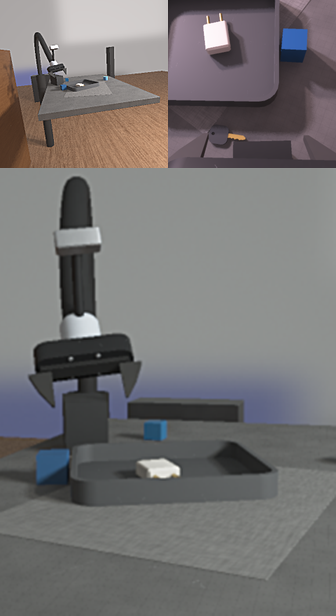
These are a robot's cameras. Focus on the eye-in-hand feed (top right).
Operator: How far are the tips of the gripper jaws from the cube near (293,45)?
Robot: 13.0 cm away.
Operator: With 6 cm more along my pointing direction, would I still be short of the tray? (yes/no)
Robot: Yes
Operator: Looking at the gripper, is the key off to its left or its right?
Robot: Left, no doubt.
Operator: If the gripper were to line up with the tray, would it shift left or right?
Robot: Easy: left.
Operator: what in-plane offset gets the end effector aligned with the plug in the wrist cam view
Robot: I'd say 5.0 cm to the left and 6.6 cm up.
